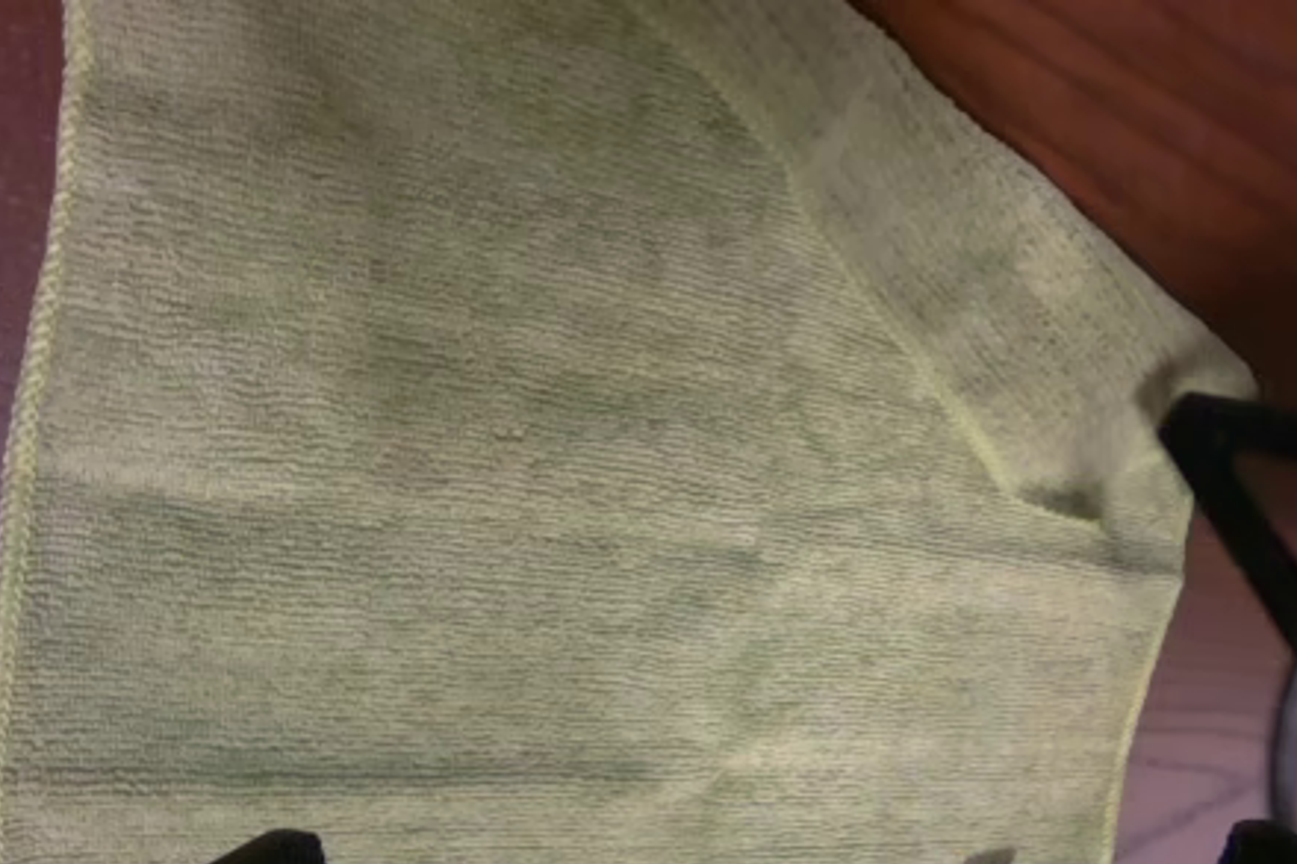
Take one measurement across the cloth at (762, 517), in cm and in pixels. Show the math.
Physical size ~ 30.9 cm
Edges: (4, 517), (1186, 517)
Size in the image = 1186 - 4 = 1182 px
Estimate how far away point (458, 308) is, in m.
0.203
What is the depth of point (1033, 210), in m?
0.258
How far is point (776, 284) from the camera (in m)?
0.233
